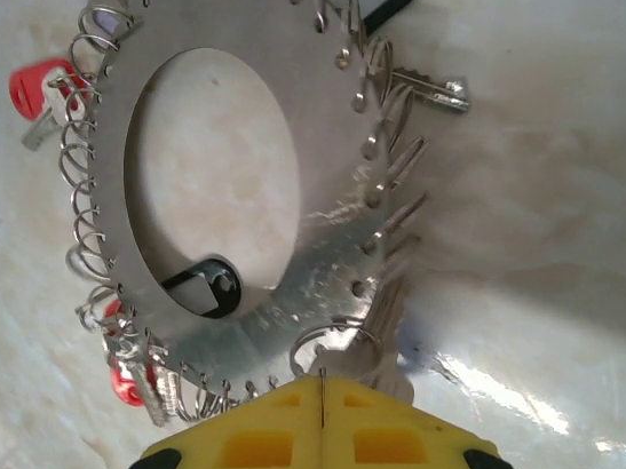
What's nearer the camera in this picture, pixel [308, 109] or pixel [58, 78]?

pixel [308, 109]

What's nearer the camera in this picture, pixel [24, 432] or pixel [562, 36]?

pixel [562, 36]

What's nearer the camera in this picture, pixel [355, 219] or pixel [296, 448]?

pixel [296, 448]

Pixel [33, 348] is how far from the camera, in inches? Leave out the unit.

9.5

